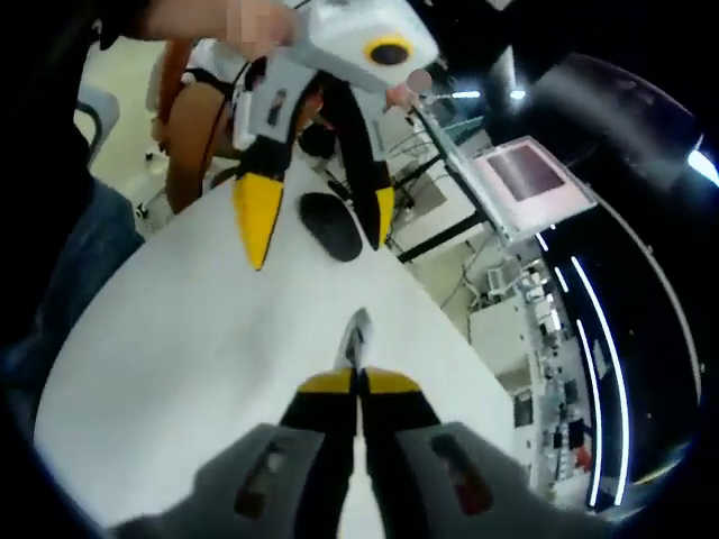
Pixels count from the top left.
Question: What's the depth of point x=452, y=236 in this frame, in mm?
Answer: ~669 mm

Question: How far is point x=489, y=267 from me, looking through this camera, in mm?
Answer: ~3098 mm

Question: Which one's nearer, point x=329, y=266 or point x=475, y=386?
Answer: Point x=329, y=266

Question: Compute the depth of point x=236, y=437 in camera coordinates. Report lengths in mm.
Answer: ~122 mm

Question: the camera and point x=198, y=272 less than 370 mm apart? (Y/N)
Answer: Y

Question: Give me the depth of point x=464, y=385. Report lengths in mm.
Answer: ~408 mm

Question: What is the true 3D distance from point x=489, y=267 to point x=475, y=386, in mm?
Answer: ~3130 mm

